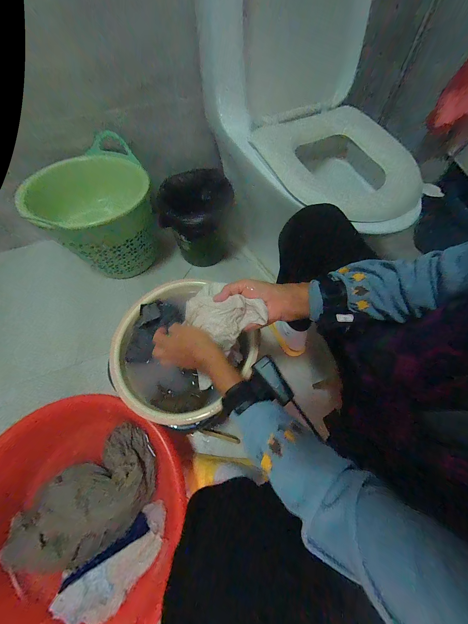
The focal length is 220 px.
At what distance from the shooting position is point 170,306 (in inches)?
23.01

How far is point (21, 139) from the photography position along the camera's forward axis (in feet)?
2.54

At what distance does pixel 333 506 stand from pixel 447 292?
0.874 ft

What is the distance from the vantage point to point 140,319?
551 millimetres

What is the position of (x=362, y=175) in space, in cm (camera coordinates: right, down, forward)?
(37.9, -40.0, 64.6)

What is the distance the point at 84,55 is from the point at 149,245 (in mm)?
542

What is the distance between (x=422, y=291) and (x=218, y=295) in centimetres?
28.2

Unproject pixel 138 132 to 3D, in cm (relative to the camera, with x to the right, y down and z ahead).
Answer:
(-34.8, -65.2, 79.8)

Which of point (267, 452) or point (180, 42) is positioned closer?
point (267, 452)

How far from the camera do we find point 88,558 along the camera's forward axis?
49.5cm

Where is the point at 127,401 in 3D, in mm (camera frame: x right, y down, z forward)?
(-224, 189, 463)

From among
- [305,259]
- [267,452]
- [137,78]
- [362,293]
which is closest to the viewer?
[267,452]

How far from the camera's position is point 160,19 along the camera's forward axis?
1.783 feet

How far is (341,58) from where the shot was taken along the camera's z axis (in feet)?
1.52

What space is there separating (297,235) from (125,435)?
67.5cm

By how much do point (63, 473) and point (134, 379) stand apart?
0.33 m

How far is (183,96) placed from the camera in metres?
0.67

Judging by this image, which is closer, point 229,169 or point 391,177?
point 391,177

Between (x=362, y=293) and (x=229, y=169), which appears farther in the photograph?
(x=229, y=169)

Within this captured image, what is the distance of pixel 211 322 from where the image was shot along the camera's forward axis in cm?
36.9

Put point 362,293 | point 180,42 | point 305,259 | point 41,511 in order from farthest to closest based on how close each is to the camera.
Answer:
1. point 180,42
2. point 41,511
3. point 305,259
4. point 362,293

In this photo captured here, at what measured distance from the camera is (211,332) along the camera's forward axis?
373 mm

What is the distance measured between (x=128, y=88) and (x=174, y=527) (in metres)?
1.26
